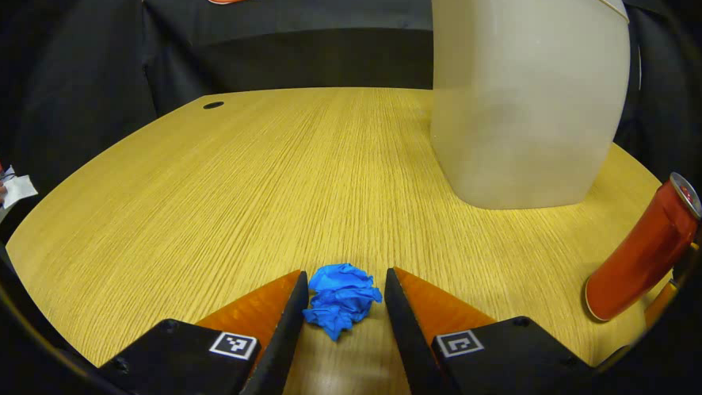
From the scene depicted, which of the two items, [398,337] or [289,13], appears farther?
[289,13]

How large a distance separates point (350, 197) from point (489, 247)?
12.8 cm

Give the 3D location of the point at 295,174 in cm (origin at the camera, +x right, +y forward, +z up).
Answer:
(-5.7, 25.5, 2.6)

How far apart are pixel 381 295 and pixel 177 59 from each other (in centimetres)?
87.2

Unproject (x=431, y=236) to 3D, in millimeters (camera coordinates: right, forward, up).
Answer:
(61, 184, -35)

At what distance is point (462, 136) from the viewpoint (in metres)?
0.185

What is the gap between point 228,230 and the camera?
0.610ft

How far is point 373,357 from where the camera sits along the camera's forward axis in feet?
0.370

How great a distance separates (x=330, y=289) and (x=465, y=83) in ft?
0.619

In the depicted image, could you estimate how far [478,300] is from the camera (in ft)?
0.445

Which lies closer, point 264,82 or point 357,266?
point 357,266

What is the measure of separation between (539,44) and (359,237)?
8.22 inches

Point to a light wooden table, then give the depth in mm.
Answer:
[224,199], 219 mm

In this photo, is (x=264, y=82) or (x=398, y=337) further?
(x=264, y=82)

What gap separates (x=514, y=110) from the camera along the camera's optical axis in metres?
0.148

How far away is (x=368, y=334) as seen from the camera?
0.126 metres

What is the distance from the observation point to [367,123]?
38.1 cm

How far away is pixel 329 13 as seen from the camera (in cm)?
45.5
